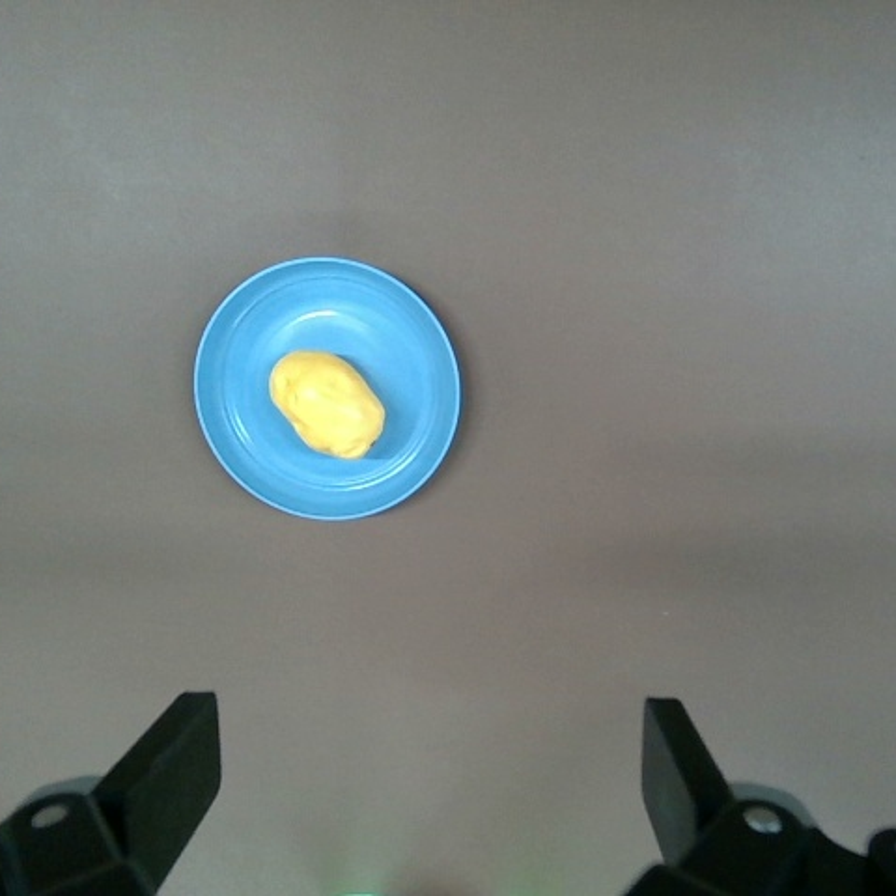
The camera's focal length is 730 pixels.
Operator: How wide is the potato where the fingers would close on it?
Robot: Around 6.0 cm
Operator: What would a ruler say the potato is, lengthwise?
Robot: Around 9.1 cm
